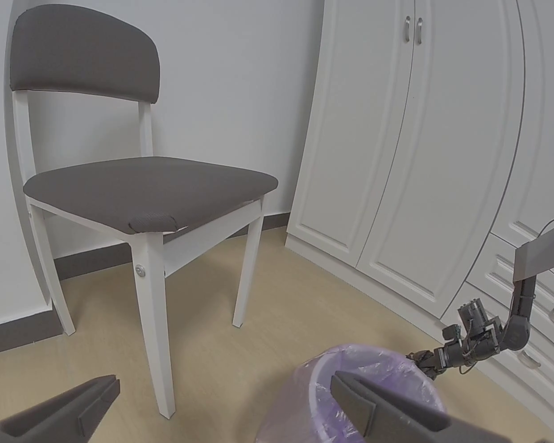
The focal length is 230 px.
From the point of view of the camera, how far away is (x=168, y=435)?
0.285m

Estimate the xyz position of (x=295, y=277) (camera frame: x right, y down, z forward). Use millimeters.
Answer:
(81, 237, 977)

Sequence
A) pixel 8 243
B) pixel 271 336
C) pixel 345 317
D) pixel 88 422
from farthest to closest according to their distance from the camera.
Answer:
pixel 345 317 > pixel 271 336 > pixel 8 243 > pixel 88 422

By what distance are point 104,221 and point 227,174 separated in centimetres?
26.2

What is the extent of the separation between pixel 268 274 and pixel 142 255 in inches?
30.58

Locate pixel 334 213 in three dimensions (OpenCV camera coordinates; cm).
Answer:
(25.2, -3.7, 103.3)

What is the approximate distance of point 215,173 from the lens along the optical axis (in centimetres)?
40.1

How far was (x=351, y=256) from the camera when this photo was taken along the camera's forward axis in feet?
3.285

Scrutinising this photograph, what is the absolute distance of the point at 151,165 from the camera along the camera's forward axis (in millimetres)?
407

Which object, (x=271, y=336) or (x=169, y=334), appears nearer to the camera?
(x=169, y=334)

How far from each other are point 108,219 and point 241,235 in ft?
3.592

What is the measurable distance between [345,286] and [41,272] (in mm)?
1091

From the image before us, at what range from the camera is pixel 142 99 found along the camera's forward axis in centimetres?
52.1

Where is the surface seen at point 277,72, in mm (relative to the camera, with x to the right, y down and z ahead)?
(33, -729, 1069)

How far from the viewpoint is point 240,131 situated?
1.031m

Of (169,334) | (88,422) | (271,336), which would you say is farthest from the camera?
(271,336)

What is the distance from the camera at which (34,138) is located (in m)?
0.430

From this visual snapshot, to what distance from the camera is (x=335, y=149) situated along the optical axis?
994 millimetres

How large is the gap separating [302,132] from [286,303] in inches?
38.92

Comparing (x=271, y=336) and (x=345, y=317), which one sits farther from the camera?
(x=345, y=317)

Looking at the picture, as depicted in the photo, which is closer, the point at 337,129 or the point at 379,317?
the point at 379,317

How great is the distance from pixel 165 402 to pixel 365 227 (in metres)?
0.904

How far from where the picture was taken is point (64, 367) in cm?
31.5
